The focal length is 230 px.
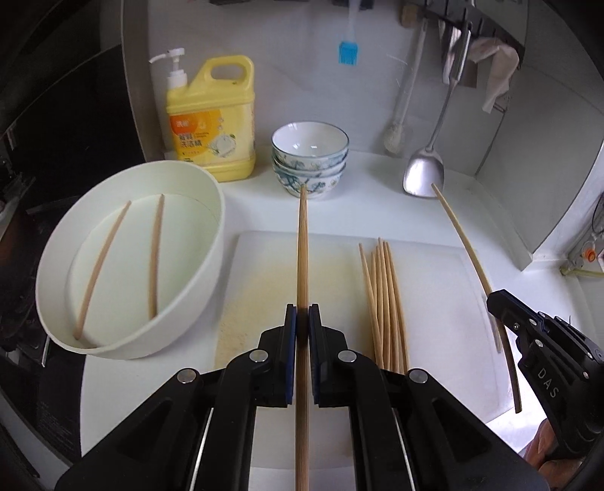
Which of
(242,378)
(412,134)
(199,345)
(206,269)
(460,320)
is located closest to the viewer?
(242,378)

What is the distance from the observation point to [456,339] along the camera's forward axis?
0.224 m

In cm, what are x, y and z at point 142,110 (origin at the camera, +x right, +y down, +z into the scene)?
(-27.9, -24.8, 27.3)

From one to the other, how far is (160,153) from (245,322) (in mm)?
387

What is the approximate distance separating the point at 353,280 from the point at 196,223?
21.6cm

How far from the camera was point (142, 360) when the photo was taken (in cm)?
18.9

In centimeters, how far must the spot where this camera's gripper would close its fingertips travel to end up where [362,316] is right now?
13.1

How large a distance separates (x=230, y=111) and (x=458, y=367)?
455 mm

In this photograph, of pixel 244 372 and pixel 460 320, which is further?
pixel 460 320

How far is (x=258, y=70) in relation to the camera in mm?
297

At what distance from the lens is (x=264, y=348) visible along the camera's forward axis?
8.5cm

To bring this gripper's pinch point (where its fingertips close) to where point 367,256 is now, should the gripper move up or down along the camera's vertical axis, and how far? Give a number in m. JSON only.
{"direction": "up", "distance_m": 0.030}

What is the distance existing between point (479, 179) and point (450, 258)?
34.3 centimetres

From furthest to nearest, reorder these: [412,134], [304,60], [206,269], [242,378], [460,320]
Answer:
[412,134] → [304,60] → [460,320] → [206,269] → [242,378]

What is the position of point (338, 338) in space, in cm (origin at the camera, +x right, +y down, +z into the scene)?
(1.5, 3.6, 9.2)

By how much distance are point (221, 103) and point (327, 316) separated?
0.316 meters

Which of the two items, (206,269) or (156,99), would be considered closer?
(206,269)

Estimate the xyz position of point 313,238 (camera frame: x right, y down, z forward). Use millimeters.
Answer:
(14, -18, 303)

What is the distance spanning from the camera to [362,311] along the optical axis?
0.242 meters

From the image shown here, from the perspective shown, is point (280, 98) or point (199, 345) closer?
point (199, 345)

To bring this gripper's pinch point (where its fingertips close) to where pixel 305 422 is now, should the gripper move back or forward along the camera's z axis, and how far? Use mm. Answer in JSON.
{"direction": "back", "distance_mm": 38}

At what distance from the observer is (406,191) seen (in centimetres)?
40.8

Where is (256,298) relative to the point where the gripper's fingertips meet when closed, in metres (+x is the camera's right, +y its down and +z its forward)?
(-0.049, 0.014, 0.113)

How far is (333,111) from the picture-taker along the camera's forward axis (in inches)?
14.45

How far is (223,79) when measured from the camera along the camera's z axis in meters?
0.258

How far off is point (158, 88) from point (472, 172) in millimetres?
735

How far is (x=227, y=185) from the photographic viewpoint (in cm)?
38.5
